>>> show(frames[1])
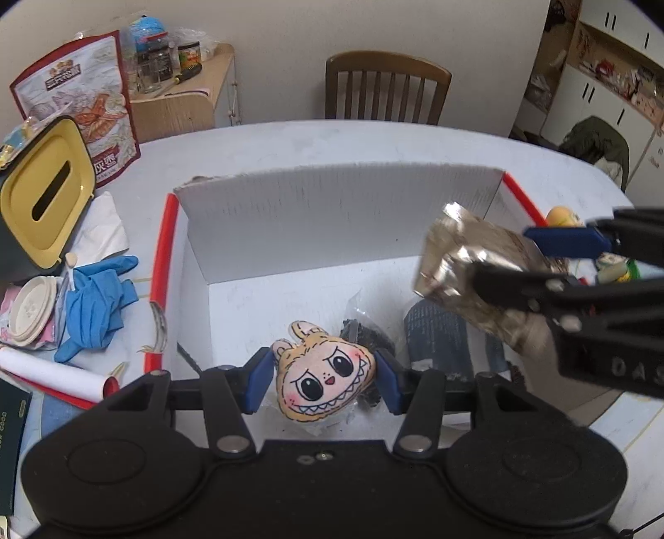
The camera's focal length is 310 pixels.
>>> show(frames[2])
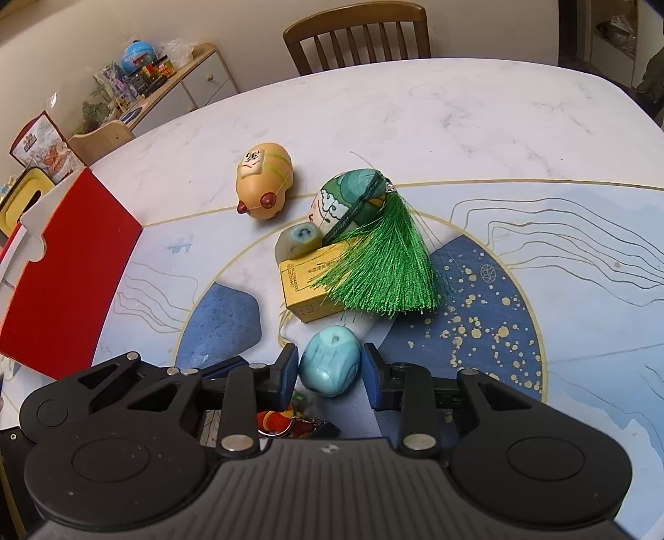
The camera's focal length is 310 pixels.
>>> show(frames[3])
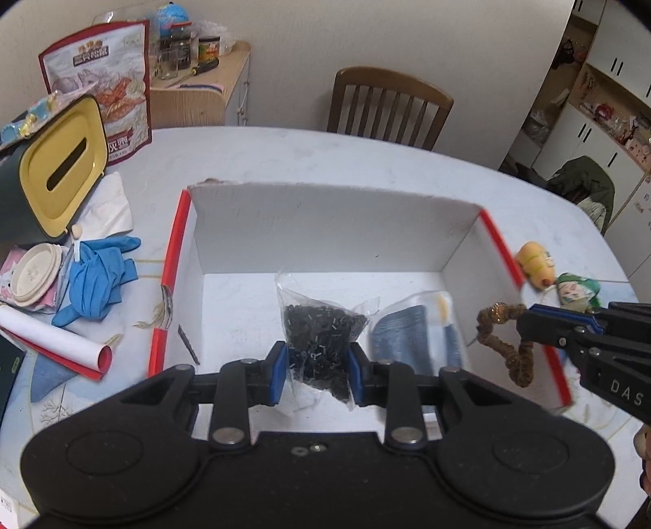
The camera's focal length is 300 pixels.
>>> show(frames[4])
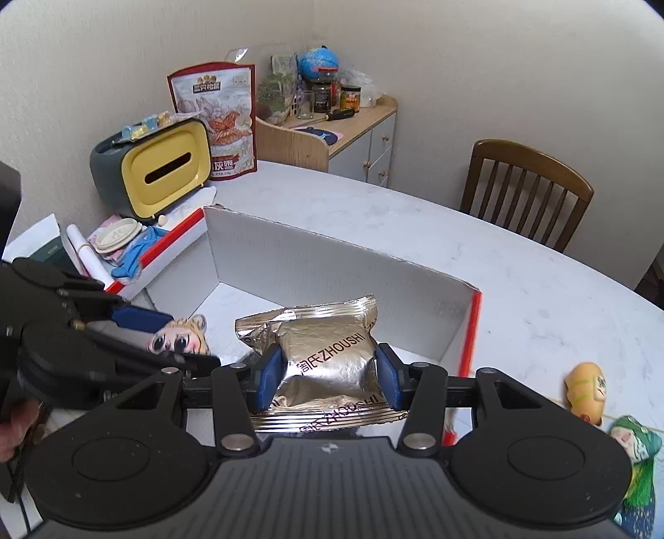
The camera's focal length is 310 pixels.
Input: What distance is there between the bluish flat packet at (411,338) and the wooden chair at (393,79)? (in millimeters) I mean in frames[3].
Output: 987
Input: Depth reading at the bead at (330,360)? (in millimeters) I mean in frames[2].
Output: 138
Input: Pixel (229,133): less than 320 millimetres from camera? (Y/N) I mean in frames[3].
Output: N.
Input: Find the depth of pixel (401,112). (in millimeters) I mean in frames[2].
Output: 295
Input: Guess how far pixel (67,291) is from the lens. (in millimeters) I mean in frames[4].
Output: 137
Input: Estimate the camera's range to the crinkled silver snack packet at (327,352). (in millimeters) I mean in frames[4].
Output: 141
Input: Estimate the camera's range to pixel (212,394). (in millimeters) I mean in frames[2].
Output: 84
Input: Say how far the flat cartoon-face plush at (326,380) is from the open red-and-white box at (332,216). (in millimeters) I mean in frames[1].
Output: 146
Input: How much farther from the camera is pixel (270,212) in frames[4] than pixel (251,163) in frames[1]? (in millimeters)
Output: 92
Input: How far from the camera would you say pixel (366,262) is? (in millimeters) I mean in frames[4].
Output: 260
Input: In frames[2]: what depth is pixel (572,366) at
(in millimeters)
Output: 130
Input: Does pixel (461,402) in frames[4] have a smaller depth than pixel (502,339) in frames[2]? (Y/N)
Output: Y.
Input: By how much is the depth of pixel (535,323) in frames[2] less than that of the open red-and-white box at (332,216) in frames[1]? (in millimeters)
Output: 91
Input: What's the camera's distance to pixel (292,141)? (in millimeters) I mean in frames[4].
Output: 589
